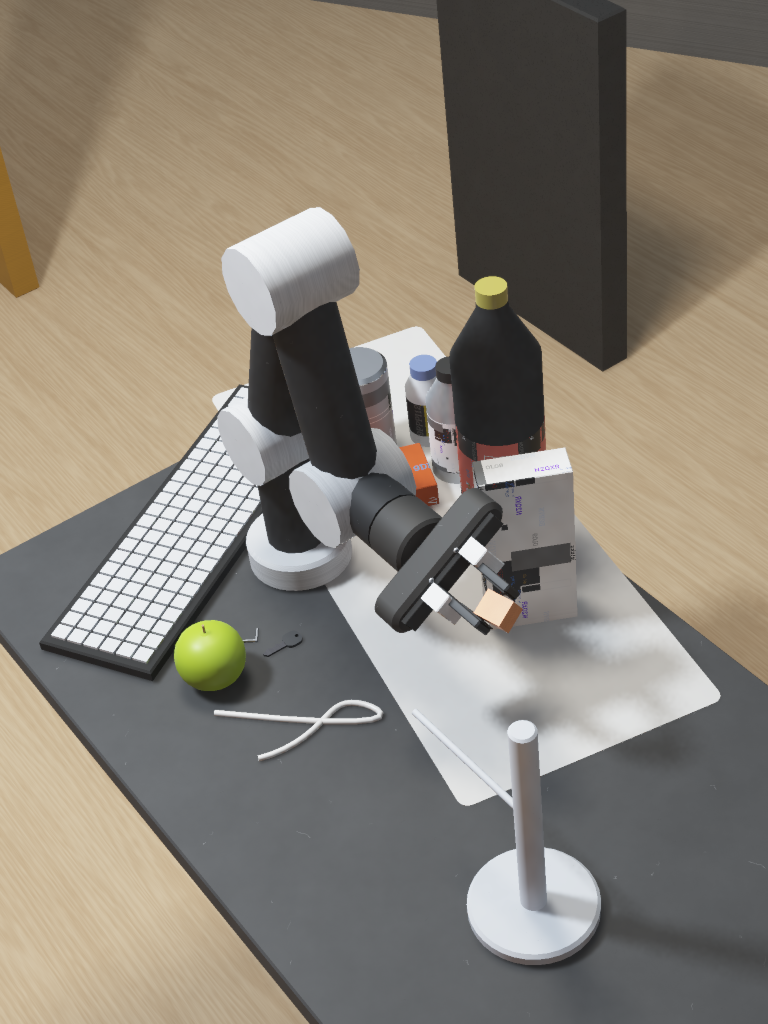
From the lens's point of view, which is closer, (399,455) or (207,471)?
(399,455)

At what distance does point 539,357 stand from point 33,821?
4.097 ft

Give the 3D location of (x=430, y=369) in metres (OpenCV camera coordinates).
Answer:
(0.050, -0.153, 1.843)

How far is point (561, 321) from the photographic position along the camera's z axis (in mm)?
3175

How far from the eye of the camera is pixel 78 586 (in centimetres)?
179.3

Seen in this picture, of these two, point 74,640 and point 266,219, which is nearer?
point 74,640

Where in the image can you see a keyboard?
[163,564]

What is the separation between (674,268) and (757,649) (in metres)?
1.018

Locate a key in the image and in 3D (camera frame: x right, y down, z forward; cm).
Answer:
(286,642), at (-9.6, 12.9, 169.9)

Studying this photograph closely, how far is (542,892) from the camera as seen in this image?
4.647ft

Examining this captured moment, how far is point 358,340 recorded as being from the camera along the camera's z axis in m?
3.289

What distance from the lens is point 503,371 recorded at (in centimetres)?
159.9

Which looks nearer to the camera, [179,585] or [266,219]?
[179,585]

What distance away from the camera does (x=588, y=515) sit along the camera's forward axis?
2.866 meters

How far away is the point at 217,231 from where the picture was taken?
3.621m

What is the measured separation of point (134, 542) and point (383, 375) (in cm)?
31.6

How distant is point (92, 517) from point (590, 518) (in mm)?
1189

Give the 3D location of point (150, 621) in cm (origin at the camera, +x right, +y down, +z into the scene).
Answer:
(-23.3, 10.9, 171.9)

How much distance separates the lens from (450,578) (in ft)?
4.949
